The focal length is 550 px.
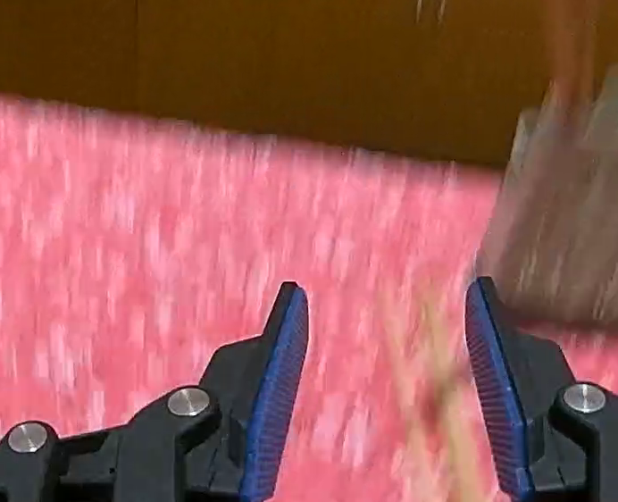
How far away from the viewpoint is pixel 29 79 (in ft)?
4.648

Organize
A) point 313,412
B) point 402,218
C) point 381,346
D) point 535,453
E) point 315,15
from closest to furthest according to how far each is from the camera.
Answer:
point 535,453, point 313,412, point 381,346, point 402,218, point 315,15

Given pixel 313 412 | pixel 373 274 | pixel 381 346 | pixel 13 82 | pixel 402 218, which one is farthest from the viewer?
pixel 13 82

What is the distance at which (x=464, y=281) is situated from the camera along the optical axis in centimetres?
34.5

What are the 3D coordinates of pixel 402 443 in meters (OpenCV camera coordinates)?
(0.042, 0.094, 0.254)

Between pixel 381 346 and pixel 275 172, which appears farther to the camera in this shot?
pixel 275 172

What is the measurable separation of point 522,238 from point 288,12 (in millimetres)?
1171

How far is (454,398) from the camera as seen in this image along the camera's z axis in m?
0.273

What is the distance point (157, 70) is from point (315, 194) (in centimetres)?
115.8

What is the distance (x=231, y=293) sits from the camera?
1.042 ft

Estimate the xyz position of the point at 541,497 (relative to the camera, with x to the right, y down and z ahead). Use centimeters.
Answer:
(3.1, 3.6, 6.7)

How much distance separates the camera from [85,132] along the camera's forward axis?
0.419 metres

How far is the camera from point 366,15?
1.264 meters

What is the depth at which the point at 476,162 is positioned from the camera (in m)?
1.531

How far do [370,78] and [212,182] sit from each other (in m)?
1.084

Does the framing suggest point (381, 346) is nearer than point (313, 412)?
No

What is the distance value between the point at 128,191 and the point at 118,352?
13.8cm

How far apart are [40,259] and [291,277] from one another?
15.7cm

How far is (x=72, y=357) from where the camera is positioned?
0.267 m

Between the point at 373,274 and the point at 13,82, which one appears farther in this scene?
the point at 13,82

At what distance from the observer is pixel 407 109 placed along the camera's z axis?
1.428 meters

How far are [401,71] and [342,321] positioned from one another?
1181 mm

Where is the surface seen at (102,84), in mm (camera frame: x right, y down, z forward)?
(-592, -439, 1420)
